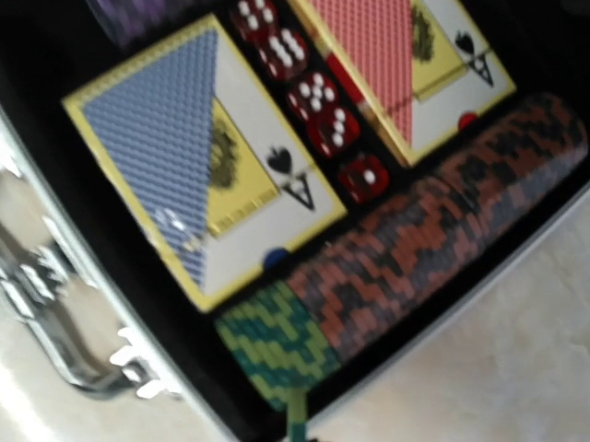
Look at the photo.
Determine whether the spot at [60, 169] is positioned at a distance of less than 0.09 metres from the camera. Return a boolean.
False
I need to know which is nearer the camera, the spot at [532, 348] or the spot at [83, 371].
The spot at [83, 371]
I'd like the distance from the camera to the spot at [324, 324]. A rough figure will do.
0.15 metres
